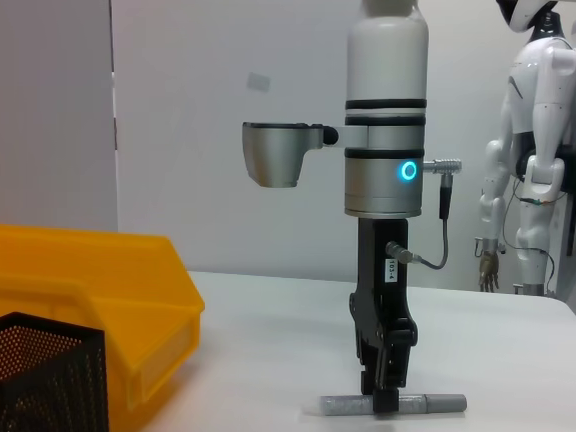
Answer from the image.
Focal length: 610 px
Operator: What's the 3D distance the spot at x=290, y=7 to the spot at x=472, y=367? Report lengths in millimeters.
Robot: 494 mm
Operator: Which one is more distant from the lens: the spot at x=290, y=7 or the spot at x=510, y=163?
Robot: the spot at x=510, y=163
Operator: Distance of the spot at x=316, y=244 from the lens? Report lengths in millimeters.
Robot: 847 mm
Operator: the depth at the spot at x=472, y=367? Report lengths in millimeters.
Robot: 569 mm
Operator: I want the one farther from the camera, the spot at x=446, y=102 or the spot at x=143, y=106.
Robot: the spot at x=446, y=102
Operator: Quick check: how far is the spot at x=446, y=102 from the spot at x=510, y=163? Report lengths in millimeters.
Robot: 370 mm
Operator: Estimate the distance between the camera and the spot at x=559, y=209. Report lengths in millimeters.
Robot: 2006 mm
